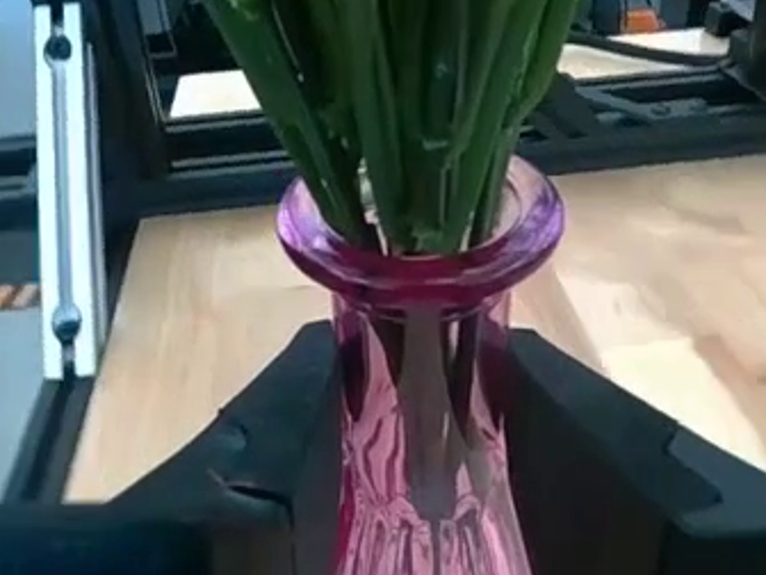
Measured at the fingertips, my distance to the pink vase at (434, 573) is 3.2 centimetres.
